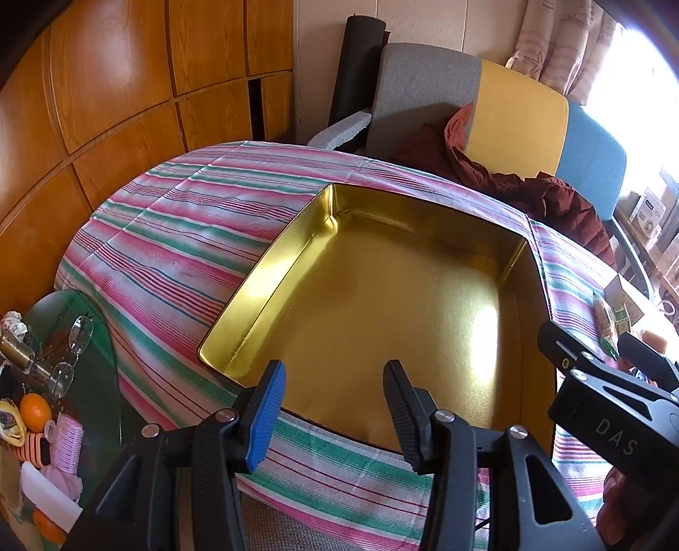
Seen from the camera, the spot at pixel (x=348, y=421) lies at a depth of nineteen centimetres.
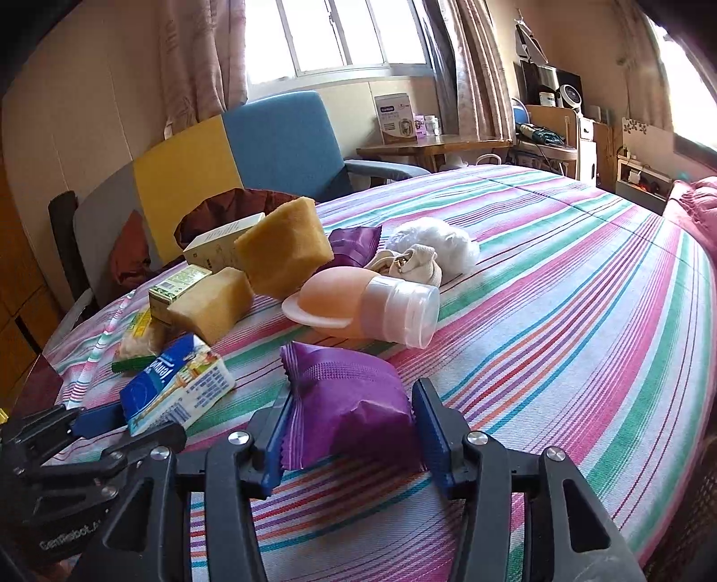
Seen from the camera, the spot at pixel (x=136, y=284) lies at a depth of fifty-five centimetres.
